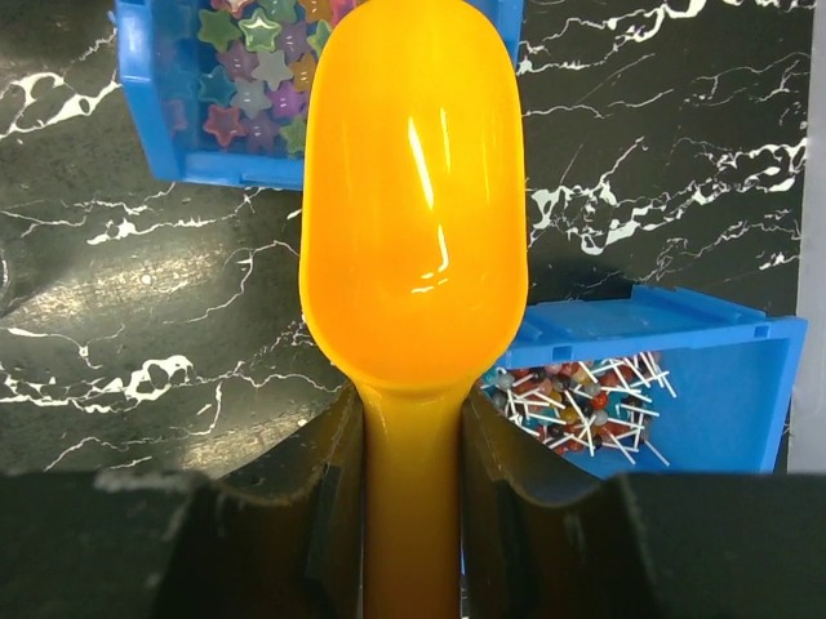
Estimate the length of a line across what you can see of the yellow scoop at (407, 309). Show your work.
Physical span: about 5.1 cm
Opposite edges: (303, 309), (523, 309)
Span in the image = 523 - 303 = 220 px
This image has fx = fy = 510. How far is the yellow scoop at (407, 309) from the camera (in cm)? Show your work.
Depth = focal length * physical span / span in the image = 510 * 5.1 / 220 = 11.8 cm
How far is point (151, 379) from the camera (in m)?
0.316
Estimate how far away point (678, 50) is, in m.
0.353
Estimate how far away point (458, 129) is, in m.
0.114
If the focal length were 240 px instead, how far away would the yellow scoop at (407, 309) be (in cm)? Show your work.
Depth = focal length * physical span / span in the image = 240 * 5.1 / 220 = 5.6 cm
